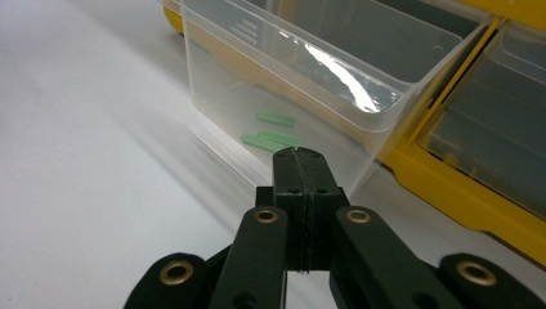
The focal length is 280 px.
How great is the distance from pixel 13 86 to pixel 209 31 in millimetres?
187

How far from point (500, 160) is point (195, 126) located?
19.2cm

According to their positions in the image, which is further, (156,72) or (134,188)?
(156,72)

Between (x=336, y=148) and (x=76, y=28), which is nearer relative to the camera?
(x=336, y=148)

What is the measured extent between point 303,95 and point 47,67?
22.7 cm

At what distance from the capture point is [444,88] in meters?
0.152

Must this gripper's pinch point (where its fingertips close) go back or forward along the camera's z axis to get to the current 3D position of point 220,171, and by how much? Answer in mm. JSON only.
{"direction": "forward", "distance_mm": 65}

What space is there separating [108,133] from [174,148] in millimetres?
46

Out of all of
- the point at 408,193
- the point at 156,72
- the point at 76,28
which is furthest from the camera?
the point at 76,28

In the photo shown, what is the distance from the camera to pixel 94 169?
16.5 cm

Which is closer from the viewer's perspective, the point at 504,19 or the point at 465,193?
the point at 504,19

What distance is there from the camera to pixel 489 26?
126 mm

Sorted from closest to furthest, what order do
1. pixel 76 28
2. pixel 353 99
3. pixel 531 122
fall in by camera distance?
pixel 353 99 < pixel 531 122 < pixel 76 28

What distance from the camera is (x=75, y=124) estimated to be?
0.613ft

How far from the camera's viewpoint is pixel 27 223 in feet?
0.454

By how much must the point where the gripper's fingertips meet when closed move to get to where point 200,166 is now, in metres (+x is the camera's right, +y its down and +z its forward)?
(-0.055, 0.001, 0.066)

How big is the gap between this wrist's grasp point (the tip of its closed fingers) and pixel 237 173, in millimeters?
73

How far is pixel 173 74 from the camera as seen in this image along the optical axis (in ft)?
0.793

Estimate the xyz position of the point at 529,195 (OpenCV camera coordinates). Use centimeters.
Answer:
(14.5, 2.3, 15.7)

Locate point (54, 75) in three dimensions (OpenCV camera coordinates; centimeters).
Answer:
(-17.1, -6.2, 21.8)

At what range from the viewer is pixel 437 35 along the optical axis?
0.478ft

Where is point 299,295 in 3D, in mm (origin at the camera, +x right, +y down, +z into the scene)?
(13, 68, 134)

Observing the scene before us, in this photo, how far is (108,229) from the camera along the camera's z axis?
0.466ft

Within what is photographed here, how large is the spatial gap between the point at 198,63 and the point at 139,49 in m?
0.145

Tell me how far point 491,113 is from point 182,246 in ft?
0.584

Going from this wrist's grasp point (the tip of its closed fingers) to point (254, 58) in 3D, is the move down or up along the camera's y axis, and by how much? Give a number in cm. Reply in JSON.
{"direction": "up", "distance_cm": 4.2}

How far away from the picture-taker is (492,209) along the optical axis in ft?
0.519
